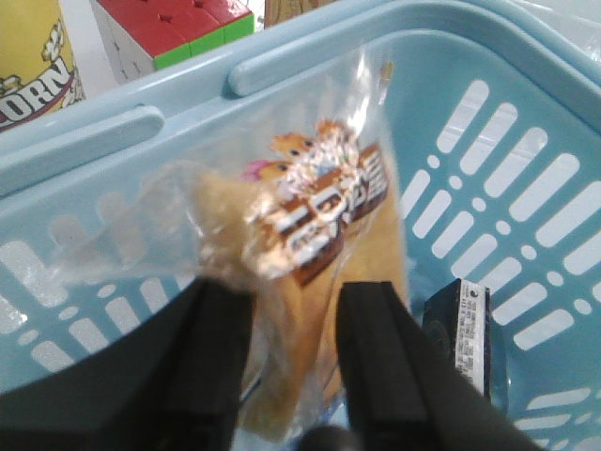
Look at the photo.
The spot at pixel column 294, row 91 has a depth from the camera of 8.5 in.
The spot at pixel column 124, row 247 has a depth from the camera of 8.6 in.
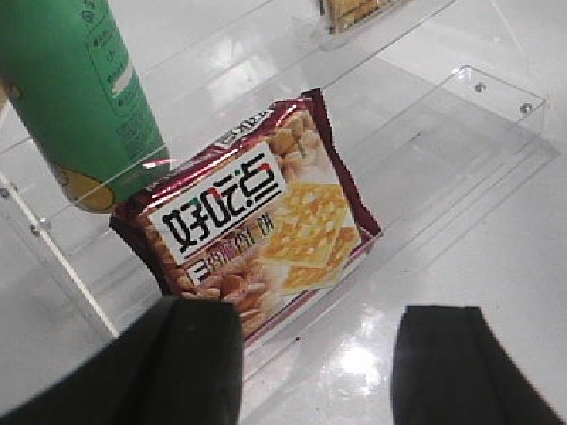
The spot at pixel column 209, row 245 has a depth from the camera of 15.6 in.
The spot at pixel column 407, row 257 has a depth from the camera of 18.9 in.
